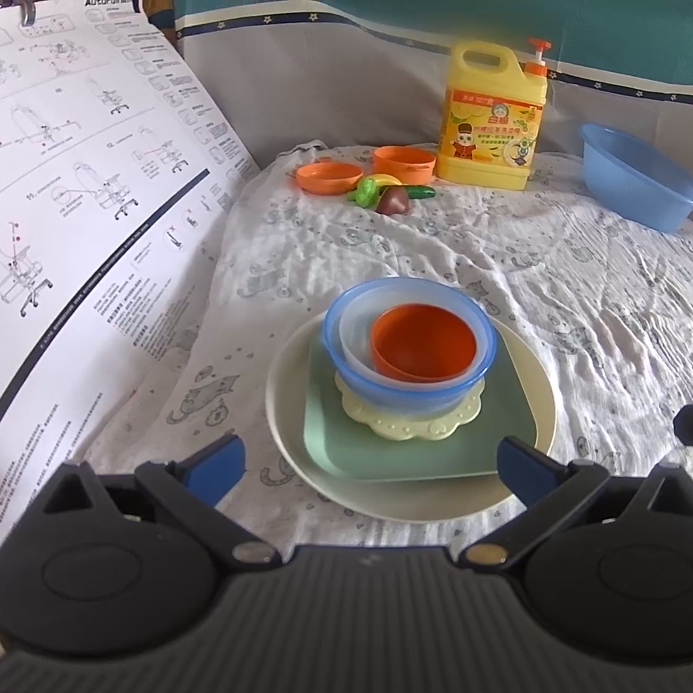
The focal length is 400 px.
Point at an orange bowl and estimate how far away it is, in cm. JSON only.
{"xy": [419, 341], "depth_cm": 25.6}
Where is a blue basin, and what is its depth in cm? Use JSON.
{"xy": [637, 176], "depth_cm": 45.7}
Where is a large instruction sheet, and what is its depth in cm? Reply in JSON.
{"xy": [46, 214], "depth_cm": 25.5}
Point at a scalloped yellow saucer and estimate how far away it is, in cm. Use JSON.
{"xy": [419, 427], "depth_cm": 23.1}
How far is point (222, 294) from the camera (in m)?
0.34
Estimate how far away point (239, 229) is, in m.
0.44
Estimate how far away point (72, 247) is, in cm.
27.5
